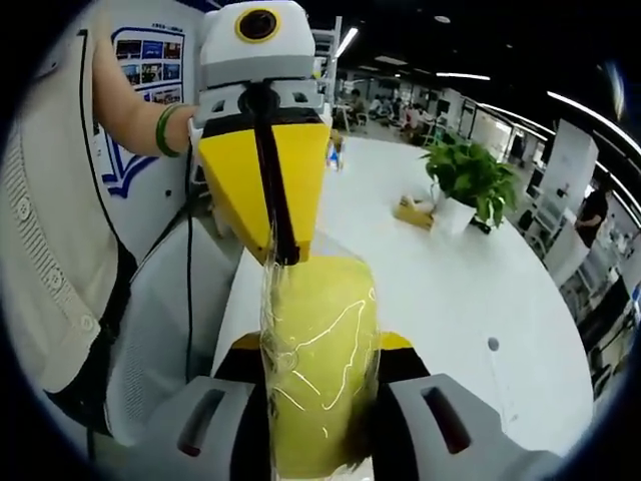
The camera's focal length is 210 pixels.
Query: Distance to the spot at 418,81 exceeds distance to the spot at 248,97 by how much?
Result: about 406.6 centimetres
Query: Need depth of the spot at 168,321 from the camera.
Result: about 28.3 centimetres
Query: Range to the spot at 160,284?
Result: about 28.4 centimetres
Query: The spot at 455,316 — depth?
Result: about 39.8 centimetres
Query: From where the camera sits, does the spot at 459,170 lie nearer than the spot at 307,99? Write 1 for yes and 0 for no.
Result: 0
Query: What's the length of the vector from the spot at 248,97 to the spot at 160,284?
Result: about 34.5 centimetres
